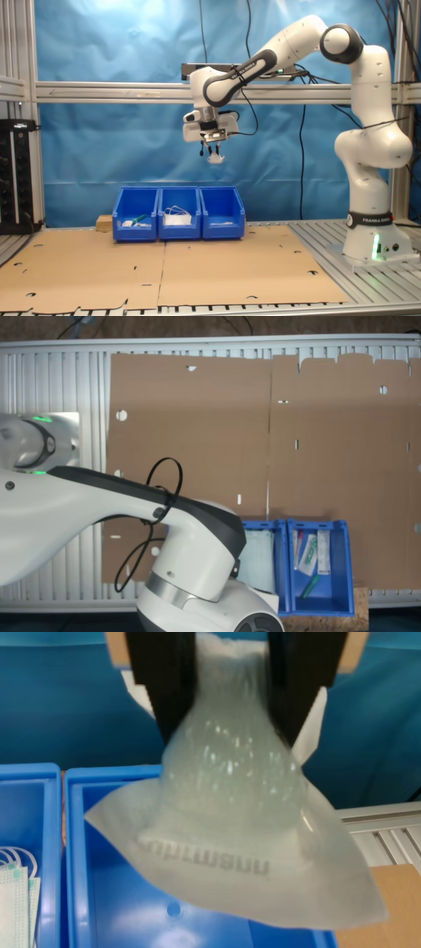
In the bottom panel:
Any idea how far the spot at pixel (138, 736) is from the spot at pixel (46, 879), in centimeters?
Around 27.0 cm.
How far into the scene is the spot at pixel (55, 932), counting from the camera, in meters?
The camera is 0.215 m from the spot at pixel (55, 932).
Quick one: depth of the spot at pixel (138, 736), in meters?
The spot at pixel (138, 736) sits about 0.474 m away.
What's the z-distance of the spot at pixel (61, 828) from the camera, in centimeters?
I'd say 24.7 cm.
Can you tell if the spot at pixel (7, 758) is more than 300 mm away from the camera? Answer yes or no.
yes
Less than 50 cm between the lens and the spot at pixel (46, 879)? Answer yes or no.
yes
